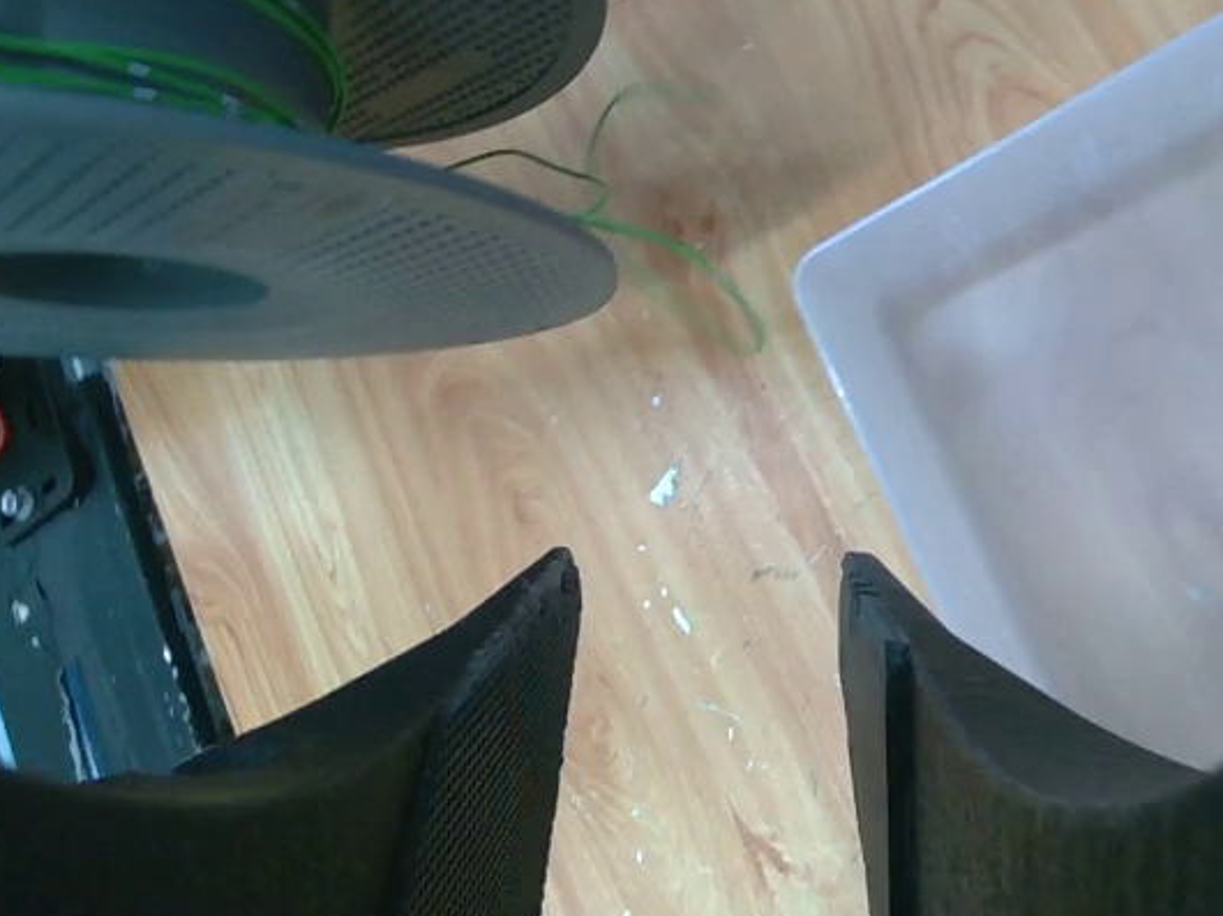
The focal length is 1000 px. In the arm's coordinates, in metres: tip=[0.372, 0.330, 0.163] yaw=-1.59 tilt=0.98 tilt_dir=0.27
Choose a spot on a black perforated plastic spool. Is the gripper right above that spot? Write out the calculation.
Black perforated plastic spool: pixel (24, 222)
Spot straight below the gripper: (934, 539)
Offset right in the image ≈ -0.086 m
Offset up in the image ≈ 0.051 m
Image right, in the arm's axes = (cos(yaw), sin(yaw)) = (cos(-1.59), sin(-1.59)) = (-0.019, -1.000)
Image up, in the arm's axes = (-sin(yaw), cos(yaw)) = (1.000, -0.019)
Move = offset right * image right + offset up * image up = -0.086 * (-0.019, -1.000) + 0.051 * (1.000, -0.019) = (0.053, 0.085) m
Target = tip + move = (0.372, 0.330) + (0.053, 0.085) = (0.425, 0.415) m
Length of the move = sqrt(0.053^2 + 0.085^2) = 0.100 m
Lined up (within 0.02 m)? 0.100 >= 0.02, so no
